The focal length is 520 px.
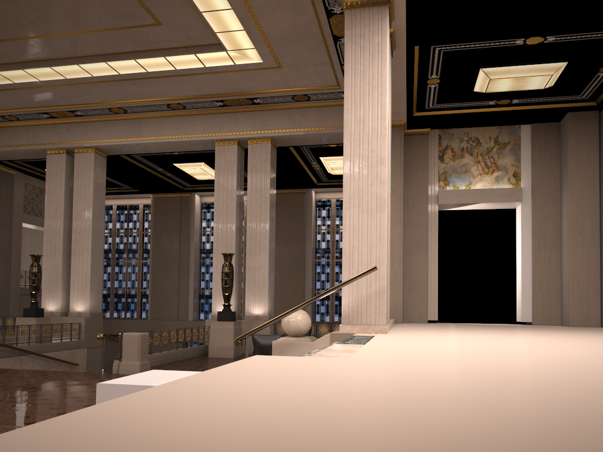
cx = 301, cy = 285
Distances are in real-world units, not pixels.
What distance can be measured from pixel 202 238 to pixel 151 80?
33.6ft

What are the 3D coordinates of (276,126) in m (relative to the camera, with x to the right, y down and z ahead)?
(-0.73, -4.63, 15.12)

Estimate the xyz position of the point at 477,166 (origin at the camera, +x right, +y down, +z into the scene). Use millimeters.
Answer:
(4796, -3256, 14156)

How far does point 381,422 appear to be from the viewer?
1814 mm

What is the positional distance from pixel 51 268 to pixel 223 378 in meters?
15.7

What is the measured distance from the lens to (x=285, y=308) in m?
21.9

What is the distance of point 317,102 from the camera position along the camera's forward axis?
585 inches

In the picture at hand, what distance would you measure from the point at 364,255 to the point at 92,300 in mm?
11265

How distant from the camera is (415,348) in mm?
5179

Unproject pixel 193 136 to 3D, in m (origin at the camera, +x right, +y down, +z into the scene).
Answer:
(-3.25, -4.50, 15.62)

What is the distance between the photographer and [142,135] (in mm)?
15967

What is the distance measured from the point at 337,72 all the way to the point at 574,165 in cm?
636

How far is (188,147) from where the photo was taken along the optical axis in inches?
644

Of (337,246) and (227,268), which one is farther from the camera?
(337,246)

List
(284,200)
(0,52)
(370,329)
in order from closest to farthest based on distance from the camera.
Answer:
(370,329) < (0,52) < (284,200)

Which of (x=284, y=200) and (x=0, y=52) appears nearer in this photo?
(x=0, y=52)

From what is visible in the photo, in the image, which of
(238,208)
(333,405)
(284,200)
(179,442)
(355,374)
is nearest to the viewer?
(179,442)

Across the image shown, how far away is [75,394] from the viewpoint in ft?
25.8

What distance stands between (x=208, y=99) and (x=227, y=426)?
14423 millimetres

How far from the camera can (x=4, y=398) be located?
7.45 meters

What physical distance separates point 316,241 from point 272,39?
37.8 feet

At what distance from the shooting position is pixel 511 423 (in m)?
1.83

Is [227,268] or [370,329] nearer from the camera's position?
[370,329]
